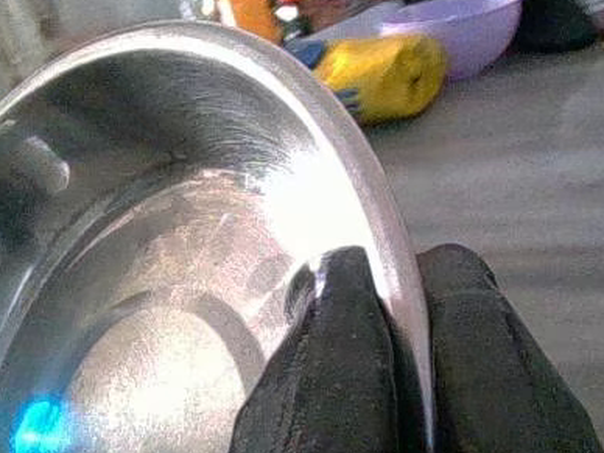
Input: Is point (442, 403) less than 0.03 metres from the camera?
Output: No
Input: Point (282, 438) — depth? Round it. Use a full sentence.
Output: Seen from the camera, point (282, 438) lies at a depth of 0.06 metres.
